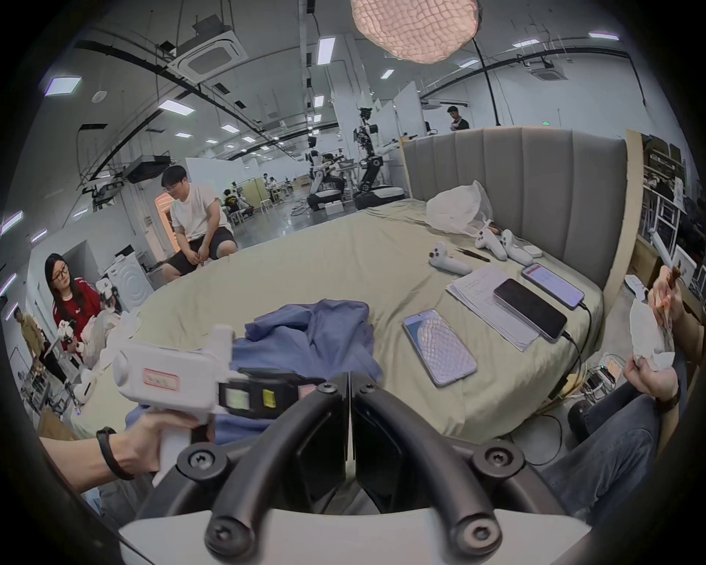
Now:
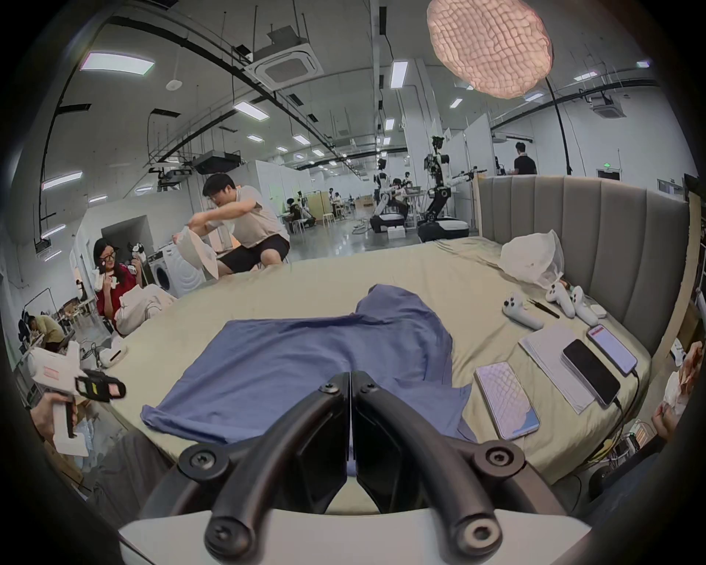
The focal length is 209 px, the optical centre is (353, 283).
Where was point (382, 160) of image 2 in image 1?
[312, 138]
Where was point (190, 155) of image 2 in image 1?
[120, 165]
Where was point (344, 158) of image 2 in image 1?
[276, 141]
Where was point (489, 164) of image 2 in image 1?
[420, 129]
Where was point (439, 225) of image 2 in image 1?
[374, 194]
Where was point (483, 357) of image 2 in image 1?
[410, 308]
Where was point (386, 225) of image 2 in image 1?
[323, 202]
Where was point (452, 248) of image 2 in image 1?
[381, 213]
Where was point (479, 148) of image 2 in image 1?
[408, 114]
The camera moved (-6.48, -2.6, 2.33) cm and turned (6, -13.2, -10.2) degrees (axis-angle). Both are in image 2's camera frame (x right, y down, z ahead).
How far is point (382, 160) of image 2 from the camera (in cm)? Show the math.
Same point in image 1: (312, 138)
Lens distortion: too large to triangulate
Depth ≈ 374.3 cm
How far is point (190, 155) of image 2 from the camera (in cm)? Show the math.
Same point in image 1: (120, 165)
Lens distortion: too large to triangulate
Depth ≈ 481.8 cm
